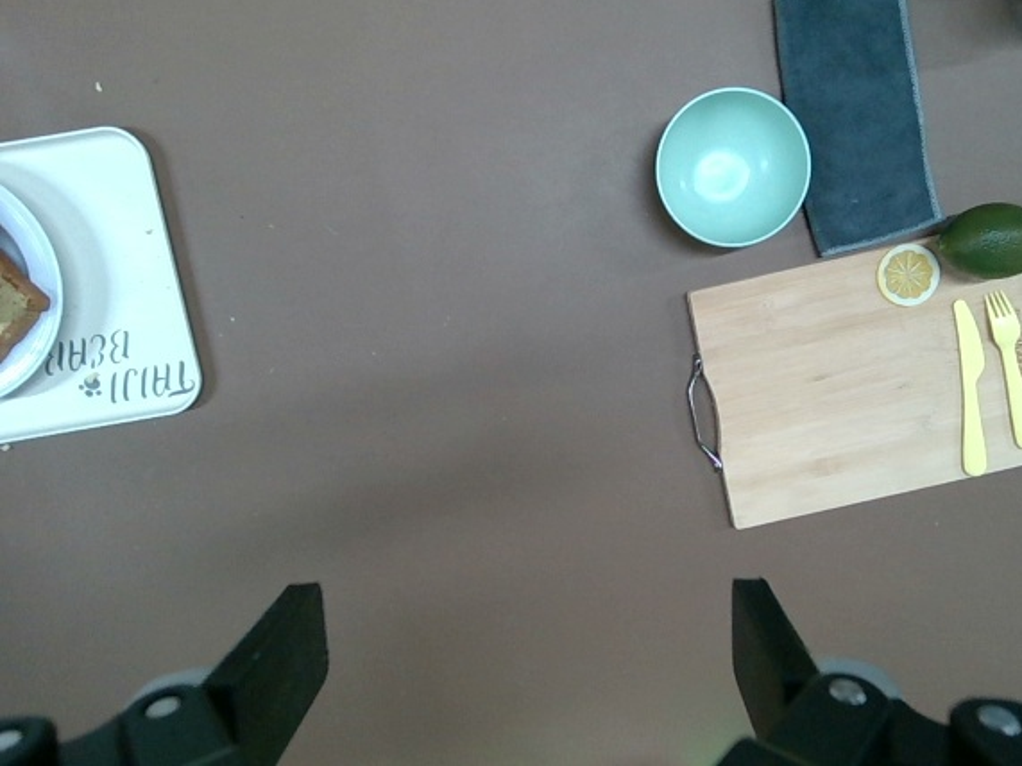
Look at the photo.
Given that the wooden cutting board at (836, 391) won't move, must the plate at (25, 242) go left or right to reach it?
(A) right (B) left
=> (A) right
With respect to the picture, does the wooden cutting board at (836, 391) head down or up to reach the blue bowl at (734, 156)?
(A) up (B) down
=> (A) up
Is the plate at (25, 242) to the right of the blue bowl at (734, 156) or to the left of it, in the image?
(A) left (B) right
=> (A) left
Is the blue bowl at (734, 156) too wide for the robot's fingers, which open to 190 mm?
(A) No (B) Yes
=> (A) No
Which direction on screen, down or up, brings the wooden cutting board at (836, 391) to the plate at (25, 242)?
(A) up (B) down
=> (A) up
